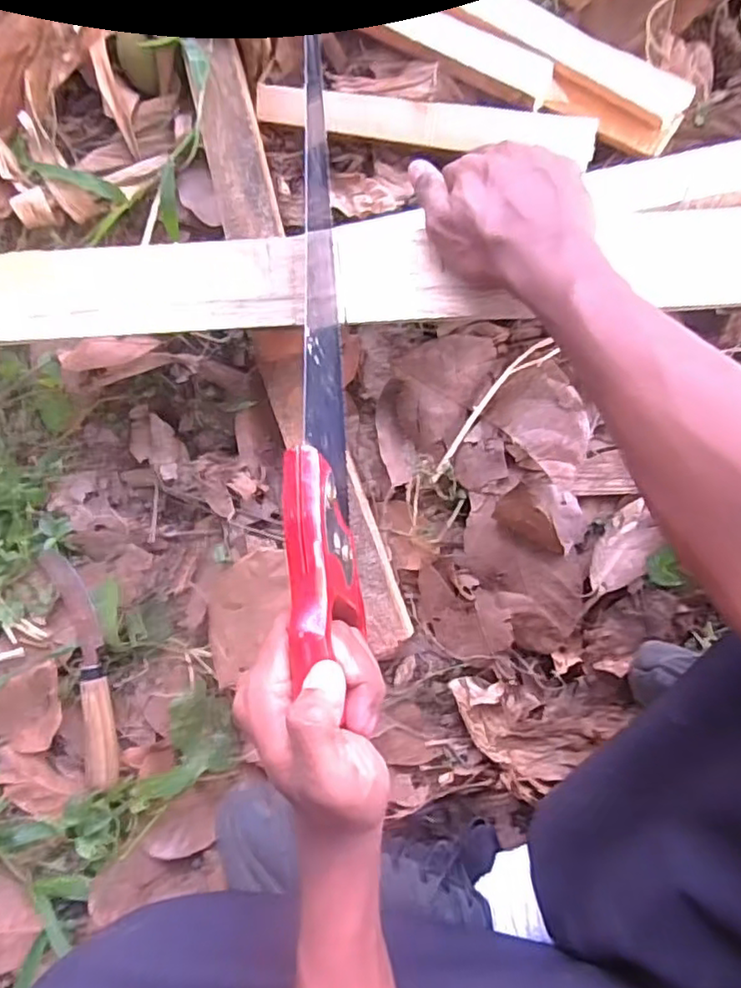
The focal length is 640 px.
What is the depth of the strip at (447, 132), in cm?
45.5
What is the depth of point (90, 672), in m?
0.493
